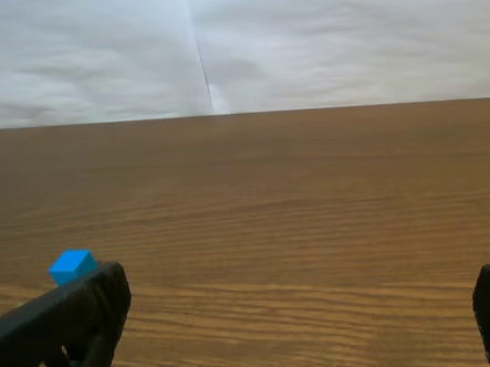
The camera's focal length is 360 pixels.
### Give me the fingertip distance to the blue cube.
31.6 centimetres

